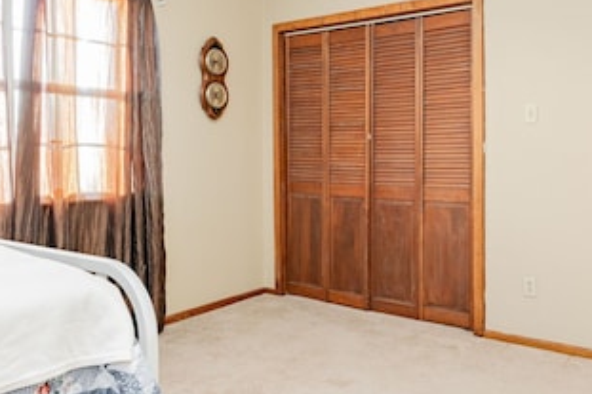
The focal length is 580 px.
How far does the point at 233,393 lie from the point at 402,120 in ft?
6.45

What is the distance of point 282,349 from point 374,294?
0.94 meters

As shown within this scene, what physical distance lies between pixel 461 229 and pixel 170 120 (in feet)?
6.30

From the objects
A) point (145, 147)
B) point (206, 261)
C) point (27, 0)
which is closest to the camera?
point (27, 0)

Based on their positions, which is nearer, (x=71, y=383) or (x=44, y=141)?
(x=71, y=383)

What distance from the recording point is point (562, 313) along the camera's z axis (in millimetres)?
3101

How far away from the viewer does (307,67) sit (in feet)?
13.5

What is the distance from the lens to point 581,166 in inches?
118

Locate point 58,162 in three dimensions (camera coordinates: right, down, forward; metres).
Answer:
(-1.20, -0.18, 3.01)

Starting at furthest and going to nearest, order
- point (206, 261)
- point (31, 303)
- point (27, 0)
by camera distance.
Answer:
point (206, 261) → point (27, 0) → point (31, 303)

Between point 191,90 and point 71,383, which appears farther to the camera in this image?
point 191,90

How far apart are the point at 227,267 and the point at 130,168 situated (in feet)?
3.79

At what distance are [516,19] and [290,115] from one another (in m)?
1.75

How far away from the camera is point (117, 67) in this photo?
3.22m

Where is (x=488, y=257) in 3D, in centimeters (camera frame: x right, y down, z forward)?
(112, 35, 336)

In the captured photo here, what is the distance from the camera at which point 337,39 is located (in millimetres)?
3935

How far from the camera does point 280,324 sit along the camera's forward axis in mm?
3674

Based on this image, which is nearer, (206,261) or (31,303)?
(31,303)

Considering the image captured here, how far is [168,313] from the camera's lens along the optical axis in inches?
146

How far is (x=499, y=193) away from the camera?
3.28 meters

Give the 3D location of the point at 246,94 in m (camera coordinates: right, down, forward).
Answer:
(-0.36, -0.75, 4.22)

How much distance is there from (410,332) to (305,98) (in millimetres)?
1775

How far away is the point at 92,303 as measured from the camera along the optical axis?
1.49 m
